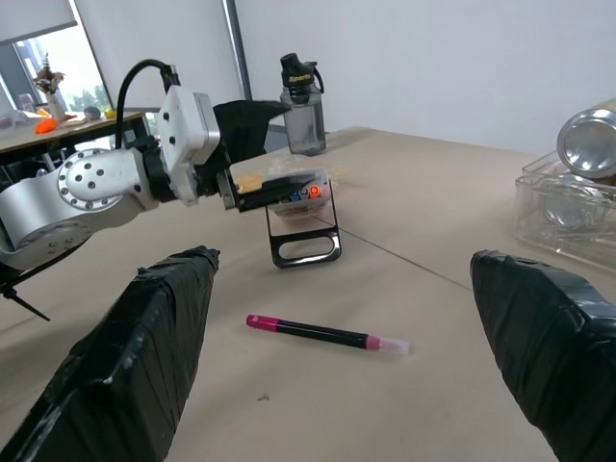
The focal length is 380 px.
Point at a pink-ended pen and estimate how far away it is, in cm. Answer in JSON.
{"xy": [351, 339], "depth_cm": 29.6}
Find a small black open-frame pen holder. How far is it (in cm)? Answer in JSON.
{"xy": [276, 241], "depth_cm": 41.6}
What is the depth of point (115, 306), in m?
0.067
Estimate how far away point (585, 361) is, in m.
0.060
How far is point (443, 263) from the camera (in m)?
0.373
